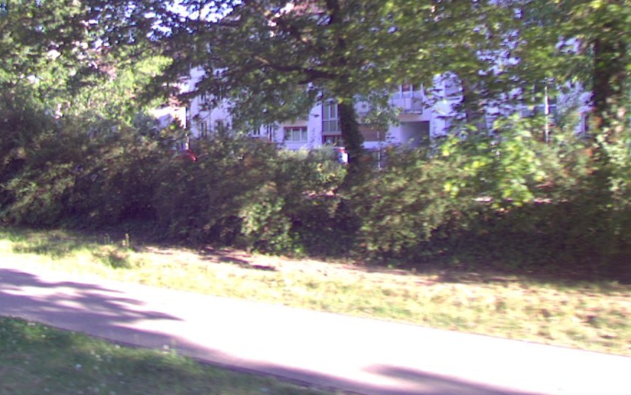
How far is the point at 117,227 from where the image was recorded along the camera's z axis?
1083cm

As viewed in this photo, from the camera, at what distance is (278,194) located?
9756 millimetres

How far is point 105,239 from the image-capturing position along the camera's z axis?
9936 millimetres

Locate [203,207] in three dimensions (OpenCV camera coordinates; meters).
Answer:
(-1.52, 0.14, 10.27)

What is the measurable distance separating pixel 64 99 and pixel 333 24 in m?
5.14

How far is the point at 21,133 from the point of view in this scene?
12.0 metres

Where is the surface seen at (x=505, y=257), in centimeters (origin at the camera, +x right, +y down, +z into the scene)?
(185, 57, 809)

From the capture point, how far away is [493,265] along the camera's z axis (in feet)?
25.6

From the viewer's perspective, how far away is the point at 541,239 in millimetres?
8472

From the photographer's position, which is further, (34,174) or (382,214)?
(34,174)

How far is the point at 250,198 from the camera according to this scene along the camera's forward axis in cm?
934

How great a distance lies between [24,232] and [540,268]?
6961mm

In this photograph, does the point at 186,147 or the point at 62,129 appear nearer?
the point at 186,147

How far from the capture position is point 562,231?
8606mm

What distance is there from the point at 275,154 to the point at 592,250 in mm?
3801

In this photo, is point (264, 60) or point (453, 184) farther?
point (264, 60)

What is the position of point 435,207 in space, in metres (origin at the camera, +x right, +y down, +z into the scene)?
(1.29, 0.09, 8.79)

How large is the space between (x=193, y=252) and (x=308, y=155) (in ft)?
7.88

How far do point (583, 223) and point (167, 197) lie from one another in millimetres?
5284

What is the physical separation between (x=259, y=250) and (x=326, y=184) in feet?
5.01

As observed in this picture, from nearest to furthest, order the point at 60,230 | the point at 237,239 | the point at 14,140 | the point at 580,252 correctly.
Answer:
the point at 580,252 < the point at 237,239 < the point at 60,230 < the point at 14,140

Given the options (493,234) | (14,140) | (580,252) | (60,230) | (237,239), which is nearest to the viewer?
(580,252)

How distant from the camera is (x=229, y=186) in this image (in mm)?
9821
